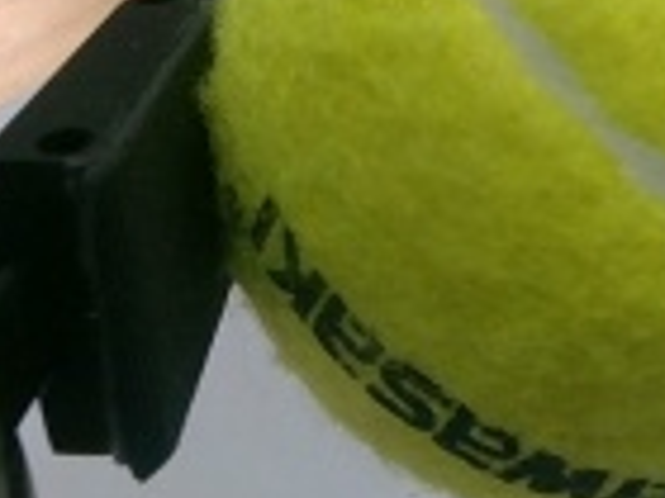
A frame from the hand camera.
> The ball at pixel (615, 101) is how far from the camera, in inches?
Its depth is about 2.6 inches.
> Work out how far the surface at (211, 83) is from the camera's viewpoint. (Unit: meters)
The camera is 0.096 meters from the surface at (211, 83).
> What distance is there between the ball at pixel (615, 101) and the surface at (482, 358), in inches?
~0.9 inches
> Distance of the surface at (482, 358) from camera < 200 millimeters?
Yes.
